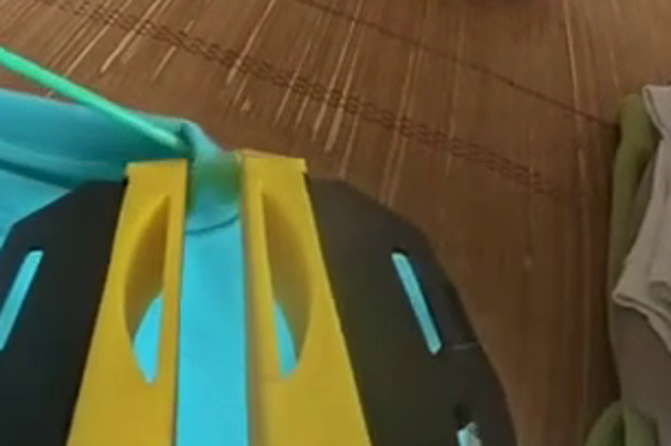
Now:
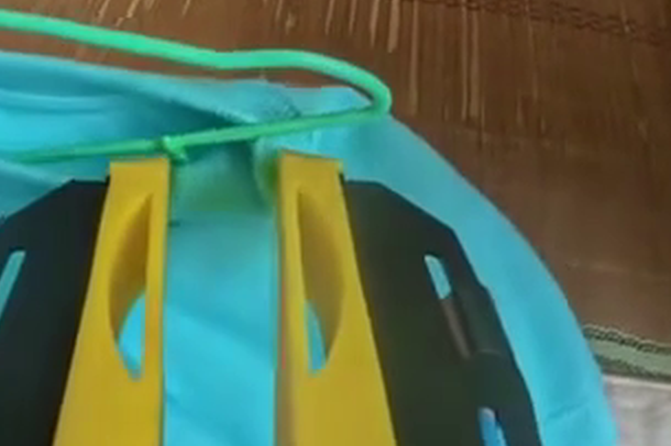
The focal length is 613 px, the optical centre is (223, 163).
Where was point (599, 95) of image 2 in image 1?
[496, 228]
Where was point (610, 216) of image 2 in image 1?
[485, 329]
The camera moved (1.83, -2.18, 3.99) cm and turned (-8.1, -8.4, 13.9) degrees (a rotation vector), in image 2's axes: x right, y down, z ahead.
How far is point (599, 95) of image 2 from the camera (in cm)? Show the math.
In image 1: (496, 228)
Lens distortion: too large to triangulate
Estimated depth ≈ 32.3 cm
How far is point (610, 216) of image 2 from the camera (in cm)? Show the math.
In image 1: (485, 329)
Lens distortion: too large to triangulate
Estimated depth ≈ 28.6 cm
